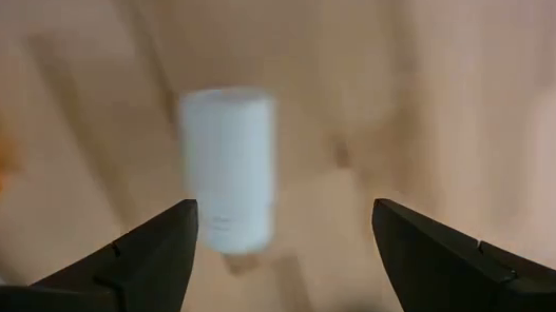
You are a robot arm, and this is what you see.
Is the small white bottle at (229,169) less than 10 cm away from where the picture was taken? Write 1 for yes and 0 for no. 0
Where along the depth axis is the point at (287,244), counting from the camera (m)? 0.215 m
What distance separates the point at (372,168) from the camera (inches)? 8.5 in
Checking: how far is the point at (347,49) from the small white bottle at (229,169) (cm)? 9.1 cm
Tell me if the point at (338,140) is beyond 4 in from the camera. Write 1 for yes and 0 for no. 1
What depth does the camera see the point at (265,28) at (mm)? 168 mm
